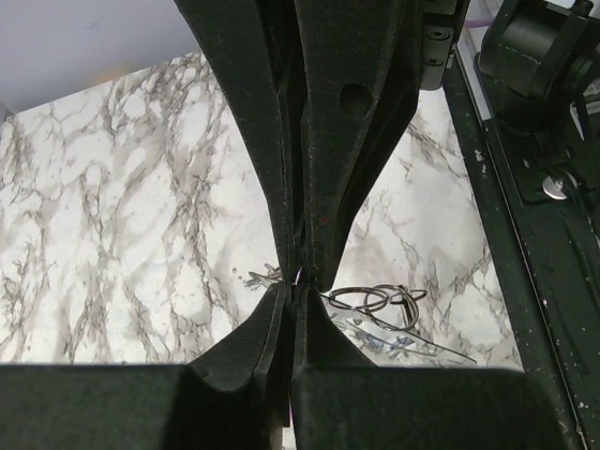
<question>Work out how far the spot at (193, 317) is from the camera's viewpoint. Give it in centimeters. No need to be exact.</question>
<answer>The distance between the lens and the spot at (193, 317) is 48cm.</answer>
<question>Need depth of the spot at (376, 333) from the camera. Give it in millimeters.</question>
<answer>The spot at (376, 333) is at a depth of 407mm.</answer>
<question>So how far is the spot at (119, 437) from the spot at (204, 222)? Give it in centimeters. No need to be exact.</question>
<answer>Straight-line distance, the spot at (119, 437) to the spot at (204, 222): 51cm.</answer>
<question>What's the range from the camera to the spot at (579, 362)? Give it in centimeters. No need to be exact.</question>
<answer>In camera coordinates, the spot at (579, 362) has a depth of 34cm.</answer>
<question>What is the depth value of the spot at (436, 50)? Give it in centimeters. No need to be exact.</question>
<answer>The spot at (436, 50) has a depth from the camera of 12cm.</answer>
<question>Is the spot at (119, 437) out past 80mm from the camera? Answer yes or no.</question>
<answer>no</answer>
